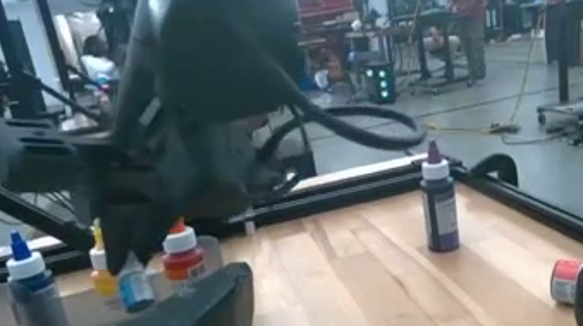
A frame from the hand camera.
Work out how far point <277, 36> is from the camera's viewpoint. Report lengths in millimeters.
256
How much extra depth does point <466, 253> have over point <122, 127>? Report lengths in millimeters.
222
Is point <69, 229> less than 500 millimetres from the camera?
nope
